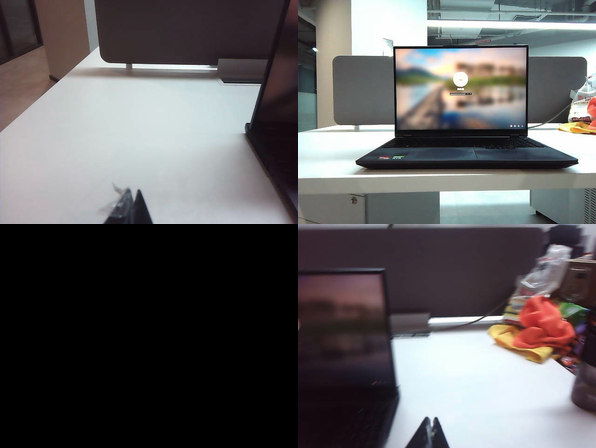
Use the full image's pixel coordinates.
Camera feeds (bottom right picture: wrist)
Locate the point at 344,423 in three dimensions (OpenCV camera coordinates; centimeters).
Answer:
(-18.1, 15.1, 36.6)

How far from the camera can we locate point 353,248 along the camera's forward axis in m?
0.702

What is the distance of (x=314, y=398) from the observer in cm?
42.2

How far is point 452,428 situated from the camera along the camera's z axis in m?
0.378

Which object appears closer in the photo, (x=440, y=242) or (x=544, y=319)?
(x=544, y=319)

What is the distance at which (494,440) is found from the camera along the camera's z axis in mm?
352

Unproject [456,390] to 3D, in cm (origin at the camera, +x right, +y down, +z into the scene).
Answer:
(1.5, 12.4, 47.2)

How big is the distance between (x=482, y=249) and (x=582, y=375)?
0.512 meters

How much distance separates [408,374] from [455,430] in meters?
0.204

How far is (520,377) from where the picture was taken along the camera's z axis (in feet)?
1.691

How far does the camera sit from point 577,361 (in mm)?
572

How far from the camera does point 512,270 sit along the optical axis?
0.767 metres

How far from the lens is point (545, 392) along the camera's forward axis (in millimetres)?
464

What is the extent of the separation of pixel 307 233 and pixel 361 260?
17.7 cm

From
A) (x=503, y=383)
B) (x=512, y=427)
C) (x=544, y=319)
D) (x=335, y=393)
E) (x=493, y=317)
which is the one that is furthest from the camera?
(x=493, y=317)

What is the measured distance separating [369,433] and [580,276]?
706 mm

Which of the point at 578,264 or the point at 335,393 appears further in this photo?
the point at 578,264
